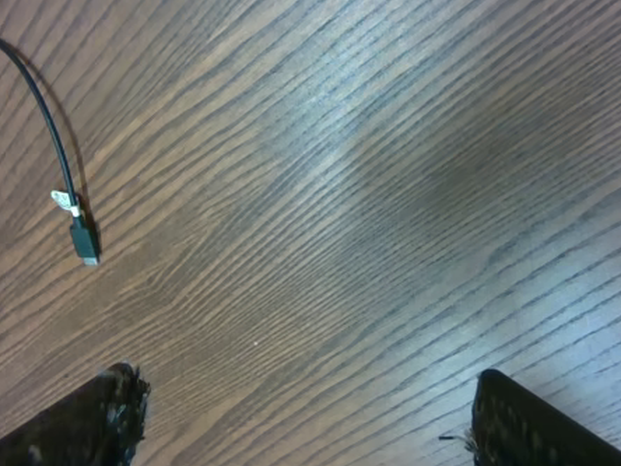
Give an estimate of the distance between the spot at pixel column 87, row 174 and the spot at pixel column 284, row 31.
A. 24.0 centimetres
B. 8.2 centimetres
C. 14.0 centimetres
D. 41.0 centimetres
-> C. 14.0 centimetres
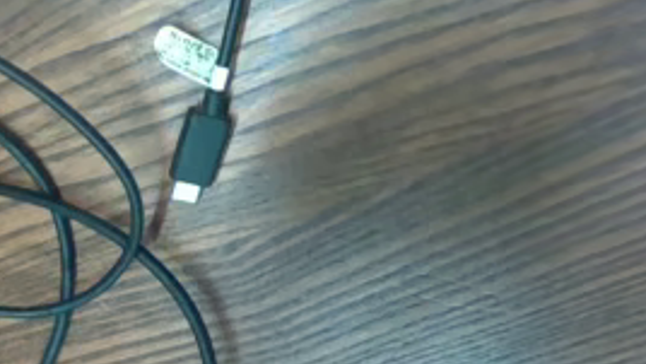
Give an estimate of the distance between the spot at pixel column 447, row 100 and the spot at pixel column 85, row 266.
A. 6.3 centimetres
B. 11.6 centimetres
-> B. 11.6 centimetres
